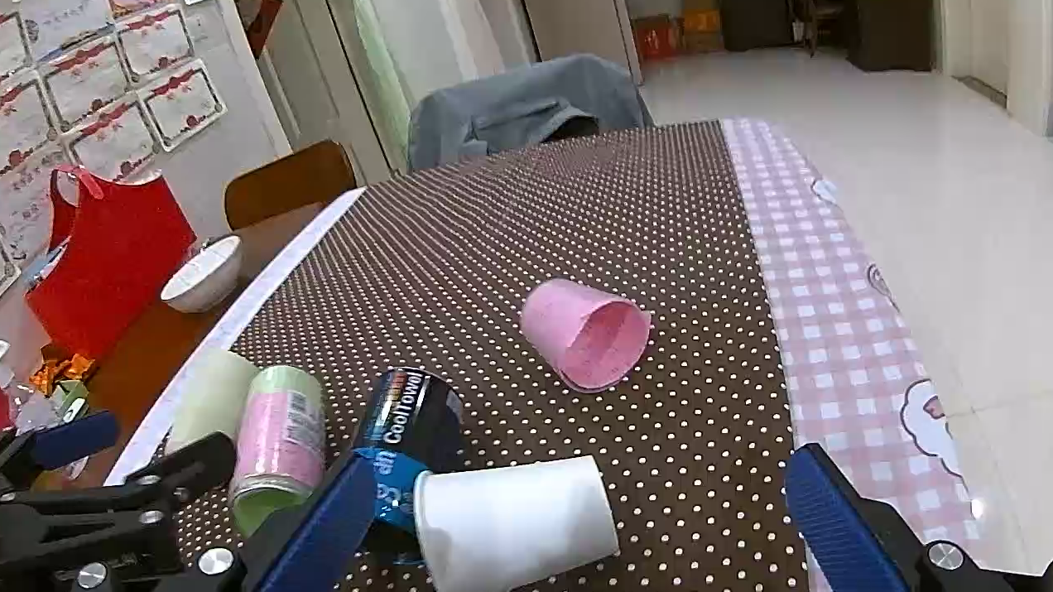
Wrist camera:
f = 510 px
need width of the pink cup seen at <587, 336>
Report lengths in cm. No need to be exact.
Answer:
9
The pink cup seen at <587, 336> or the white cup seen at <513, 527>: which one is nearer the camera?
Answer:
white cup
